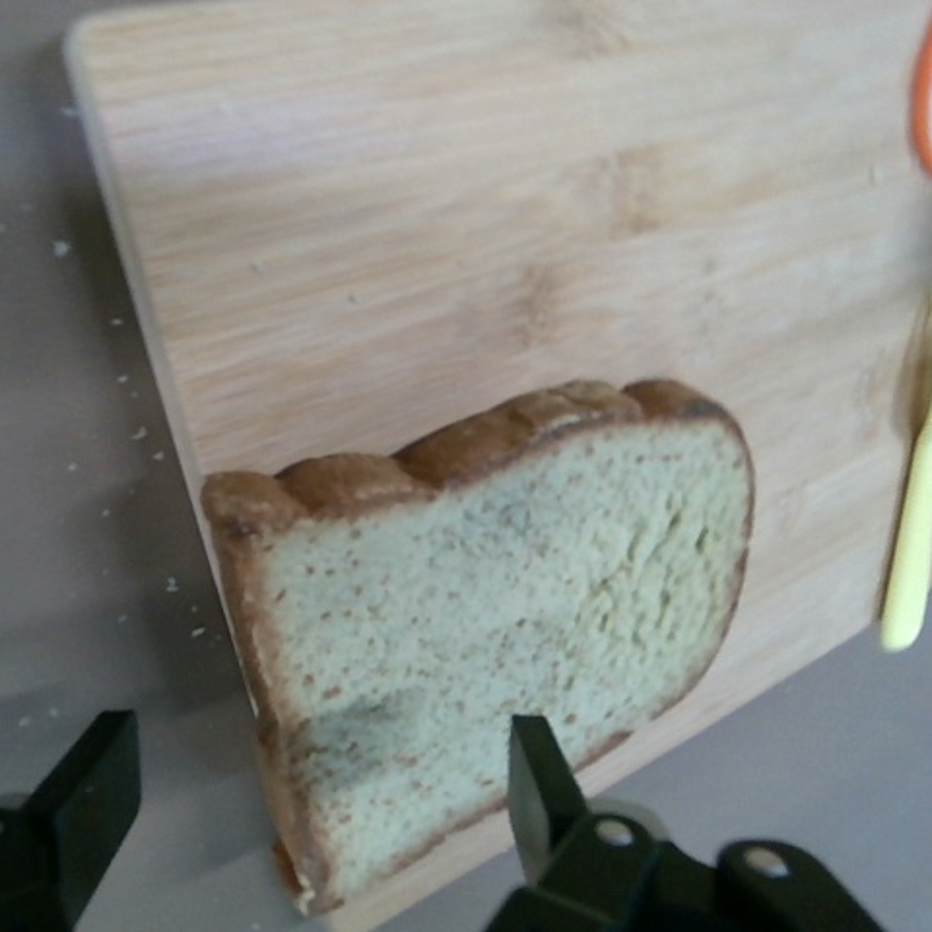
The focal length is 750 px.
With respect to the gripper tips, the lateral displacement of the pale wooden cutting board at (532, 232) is 4 centimeters to the right.
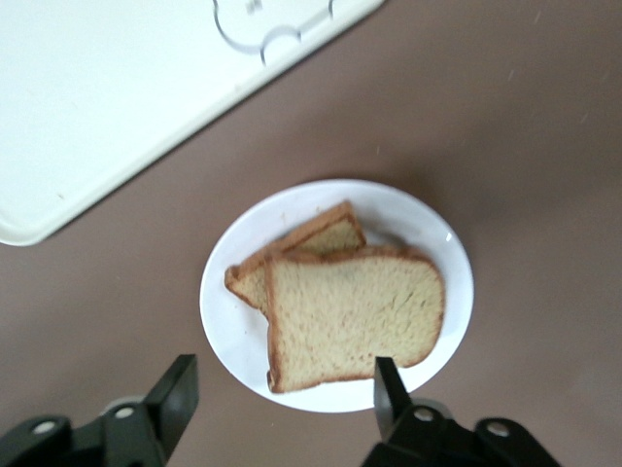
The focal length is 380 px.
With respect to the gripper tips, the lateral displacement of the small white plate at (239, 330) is 5 centimeters to the left.
